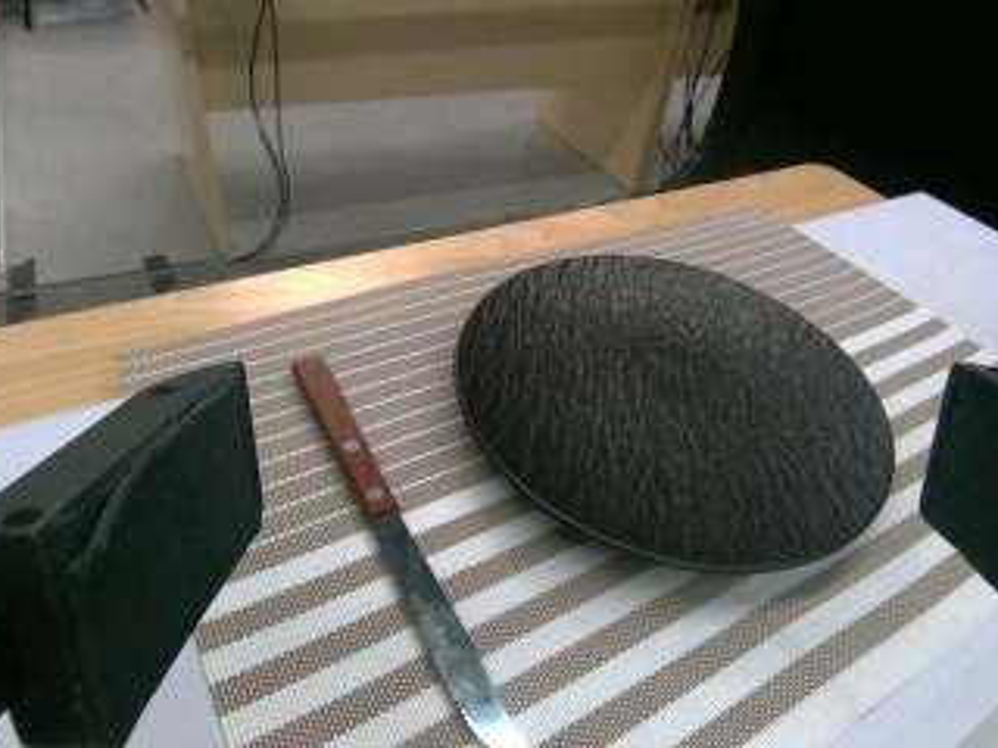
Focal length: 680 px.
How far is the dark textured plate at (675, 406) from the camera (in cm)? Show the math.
Physical span: about 20.2 cm
Opposite edges: (462, 327), (885, 496)
Apparent span = sqrt((885 - 462)^2 + (496 - 327)^2) = 456 px
Distance = focal length * physical span / apparent span = 680 * 20.2 / 456 = 30.1 cm
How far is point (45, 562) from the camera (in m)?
0.05
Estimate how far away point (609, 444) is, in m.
0.31
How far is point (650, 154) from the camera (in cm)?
191.1
